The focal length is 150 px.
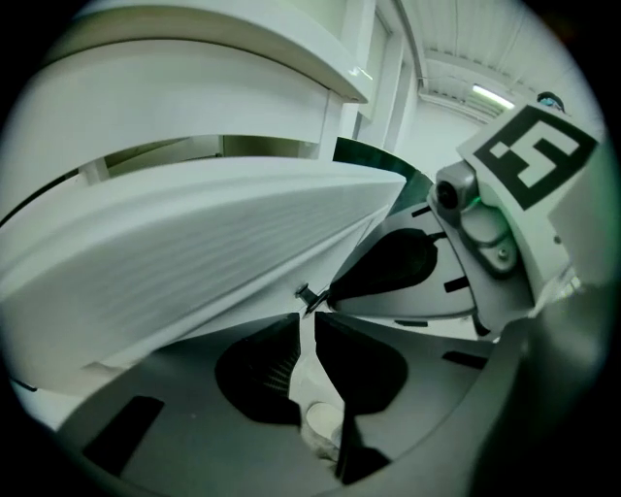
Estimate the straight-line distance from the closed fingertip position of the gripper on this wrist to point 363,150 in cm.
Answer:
39.7

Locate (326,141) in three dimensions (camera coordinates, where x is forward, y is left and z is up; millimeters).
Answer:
(214, -31, 173)

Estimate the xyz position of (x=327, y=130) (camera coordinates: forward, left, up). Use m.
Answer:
(0.202, -0.031, 0.186)

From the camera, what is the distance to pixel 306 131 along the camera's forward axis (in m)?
0.178

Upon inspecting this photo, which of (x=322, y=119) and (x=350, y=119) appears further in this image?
(x=350, y=119)

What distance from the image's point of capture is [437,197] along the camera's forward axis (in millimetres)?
74

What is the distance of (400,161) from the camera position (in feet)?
1.034

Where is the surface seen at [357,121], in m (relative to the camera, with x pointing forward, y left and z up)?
(1.454, -0.614, 1.527)

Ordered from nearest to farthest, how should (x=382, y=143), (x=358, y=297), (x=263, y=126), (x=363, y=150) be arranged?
(x=358, y=297) → (x=263, y=126) → (x=363, y=150) → (x=382, y=143)

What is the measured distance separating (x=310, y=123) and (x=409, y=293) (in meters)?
0.232

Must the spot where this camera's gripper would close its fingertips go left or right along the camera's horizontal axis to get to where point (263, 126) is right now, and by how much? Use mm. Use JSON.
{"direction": "left", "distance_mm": 58}

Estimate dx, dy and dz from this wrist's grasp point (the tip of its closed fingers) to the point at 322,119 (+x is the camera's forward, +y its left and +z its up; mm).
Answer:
(74, -14, 245)

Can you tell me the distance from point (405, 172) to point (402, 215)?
1.106 feet

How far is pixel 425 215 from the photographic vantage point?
0.278ft

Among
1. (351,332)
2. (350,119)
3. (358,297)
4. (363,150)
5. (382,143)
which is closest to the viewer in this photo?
(351,332)

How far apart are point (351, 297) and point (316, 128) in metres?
0.231

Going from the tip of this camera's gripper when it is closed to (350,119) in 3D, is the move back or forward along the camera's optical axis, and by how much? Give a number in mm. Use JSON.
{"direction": "forward", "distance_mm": 801}

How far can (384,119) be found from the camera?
52.31 inches

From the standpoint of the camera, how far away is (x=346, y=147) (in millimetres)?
341

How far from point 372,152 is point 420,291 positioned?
15.21 inches

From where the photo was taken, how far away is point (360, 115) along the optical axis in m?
1.352

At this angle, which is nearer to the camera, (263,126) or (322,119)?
(263,126)

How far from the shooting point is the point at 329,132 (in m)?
0.206

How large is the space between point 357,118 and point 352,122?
0.776 m

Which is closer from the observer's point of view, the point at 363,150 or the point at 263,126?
the point at 263,126

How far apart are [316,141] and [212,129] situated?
154 millimetres

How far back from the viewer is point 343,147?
0.344 meters
